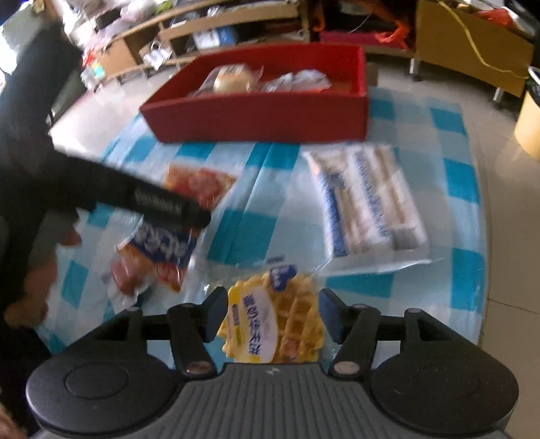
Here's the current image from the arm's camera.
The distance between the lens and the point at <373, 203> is 20cm.
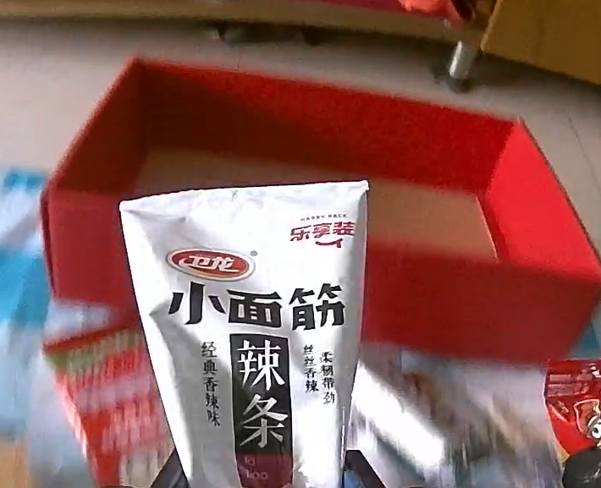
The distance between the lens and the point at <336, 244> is 15cm.
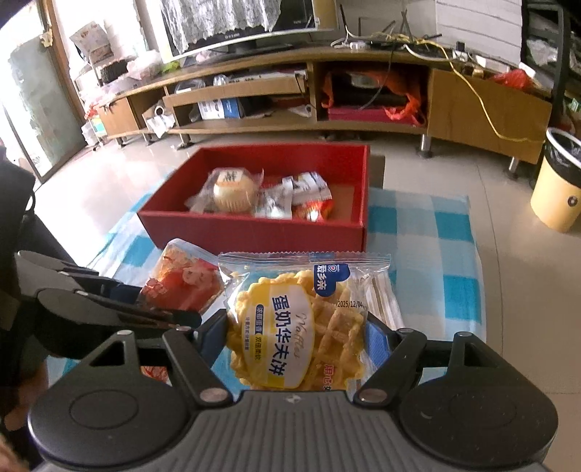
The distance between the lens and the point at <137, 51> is 111cm.
